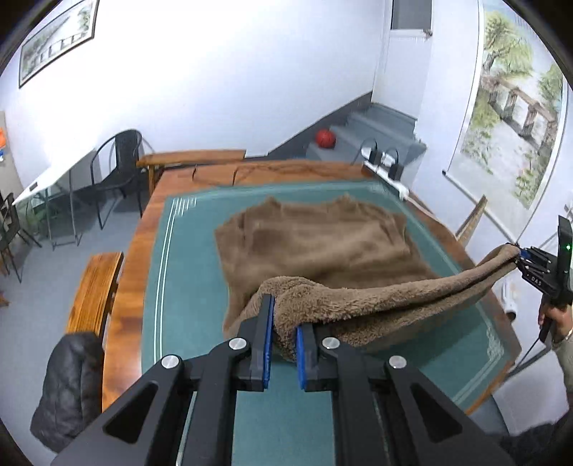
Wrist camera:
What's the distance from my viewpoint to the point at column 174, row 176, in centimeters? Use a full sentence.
Along the camera's viewing axis, the point at column 174, row 176 is 71.7 centimeters out.
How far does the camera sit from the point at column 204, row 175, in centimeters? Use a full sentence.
The point at column 204, row 175 appears at a camera distance of 72.0 centimeters.
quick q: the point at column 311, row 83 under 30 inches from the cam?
No
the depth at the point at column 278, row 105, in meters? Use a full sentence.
The z-distance from the camera to the point at column 278, row 105 is 1.727 meters.
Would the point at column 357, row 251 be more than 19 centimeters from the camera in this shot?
Yes
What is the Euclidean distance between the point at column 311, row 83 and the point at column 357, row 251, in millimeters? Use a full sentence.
The point at column 311, row 83 and the point at column 357, row 251 are 1919 millimeters apart.
